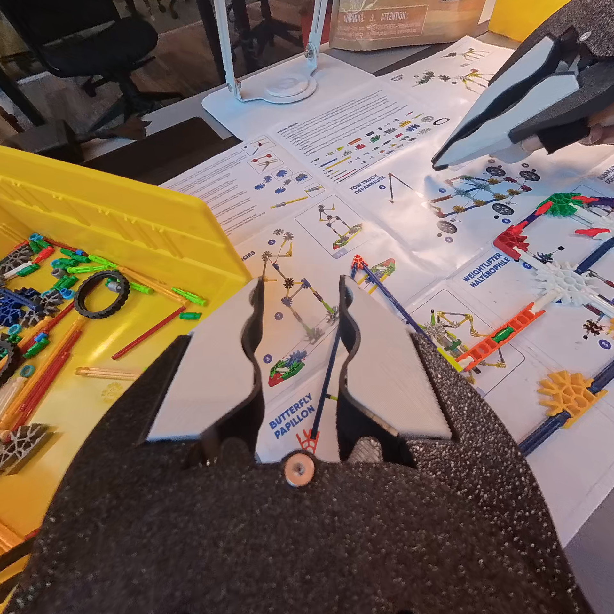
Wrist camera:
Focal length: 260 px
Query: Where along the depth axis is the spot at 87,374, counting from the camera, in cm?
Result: Around 18.9 centimetres.
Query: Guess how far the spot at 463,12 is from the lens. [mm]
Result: Around 383 millimetres.
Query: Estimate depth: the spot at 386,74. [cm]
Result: Around 37.6 centimetres.
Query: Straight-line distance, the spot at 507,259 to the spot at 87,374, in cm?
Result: Around 34.1 centimetres.
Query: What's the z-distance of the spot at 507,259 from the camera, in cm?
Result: Around 21.4 centimetres.
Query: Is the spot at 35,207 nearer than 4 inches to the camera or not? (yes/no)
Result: No.
